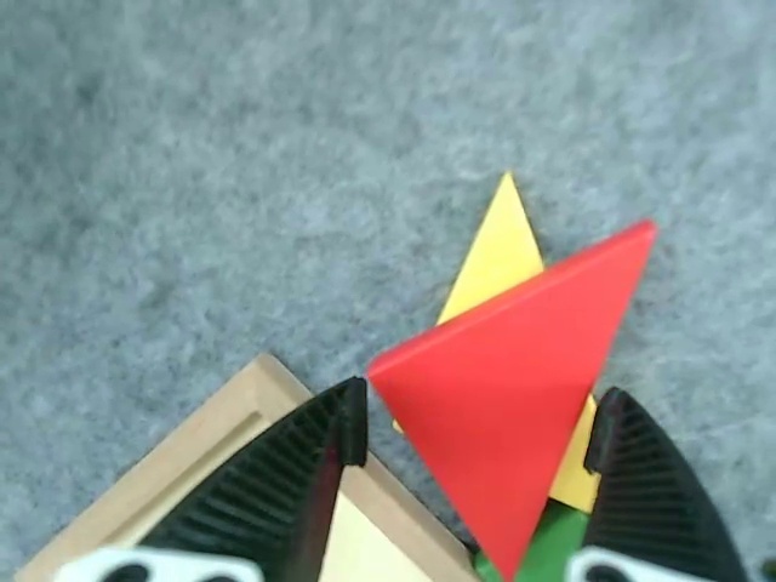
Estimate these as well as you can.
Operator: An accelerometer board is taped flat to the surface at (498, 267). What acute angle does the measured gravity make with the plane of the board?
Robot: approx. 87°
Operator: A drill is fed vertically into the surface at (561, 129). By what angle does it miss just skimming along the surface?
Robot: approx. 90°
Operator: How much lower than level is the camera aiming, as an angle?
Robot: approx. 69°
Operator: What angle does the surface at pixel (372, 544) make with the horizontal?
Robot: approx. 1°
